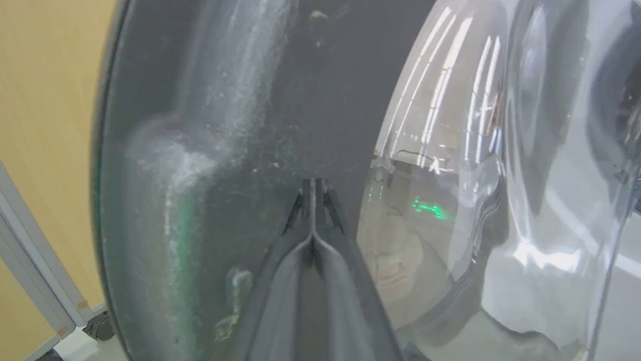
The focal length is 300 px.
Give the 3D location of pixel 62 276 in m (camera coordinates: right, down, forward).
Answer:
(-0.459, 0.172, 0.522)

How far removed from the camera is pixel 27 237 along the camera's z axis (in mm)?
462

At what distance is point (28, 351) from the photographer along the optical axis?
20.46 inches

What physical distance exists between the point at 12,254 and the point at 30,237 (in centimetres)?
3.5

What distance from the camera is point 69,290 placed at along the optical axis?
539mm

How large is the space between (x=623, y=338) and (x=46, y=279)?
957 mm

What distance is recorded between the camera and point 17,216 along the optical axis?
44.1 centimetres

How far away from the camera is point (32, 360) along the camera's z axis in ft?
1.755

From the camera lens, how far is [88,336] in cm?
63.7

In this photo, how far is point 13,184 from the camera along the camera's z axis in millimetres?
440

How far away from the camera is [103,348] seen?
0.657 meters

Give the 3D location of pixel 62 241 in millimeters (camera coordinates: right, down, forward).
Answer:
(-442, 105, 503)

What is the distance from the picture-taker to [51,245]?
49.2 cm

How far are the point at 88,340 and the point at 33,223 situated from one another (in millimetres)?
340

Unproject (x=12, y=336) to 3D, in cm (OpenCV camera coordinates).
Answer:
(-52.7, 26.8, 48.8)
